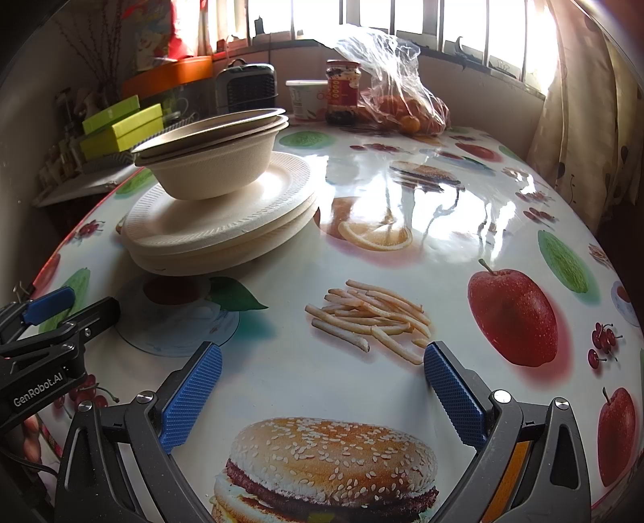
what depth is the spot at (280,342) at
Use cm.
I'd say 12.1 cm.
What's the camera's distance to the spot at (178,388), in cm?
It's 6.7 cm away.
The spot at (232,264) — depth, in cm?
The depth is 14.2 cm.
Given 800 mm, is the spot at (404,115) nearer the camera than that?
Yes.
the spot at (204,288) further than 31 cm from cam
No.
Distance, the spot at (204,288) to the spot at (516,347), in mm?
They're about 198 mm apart.
